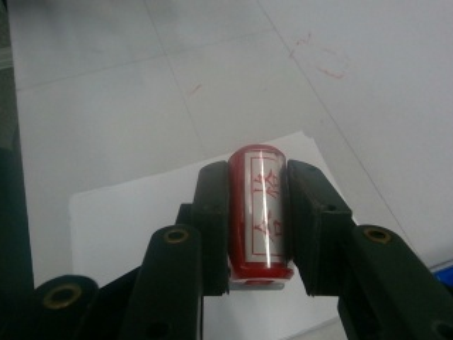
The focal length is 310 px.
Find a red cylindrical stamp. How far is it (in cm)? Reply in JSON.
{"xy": [258, 221], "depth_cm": 9.4}
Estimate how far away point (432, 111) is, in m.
0.218
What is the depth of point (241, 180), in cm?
10.2
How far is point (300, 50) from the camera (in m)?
0.239
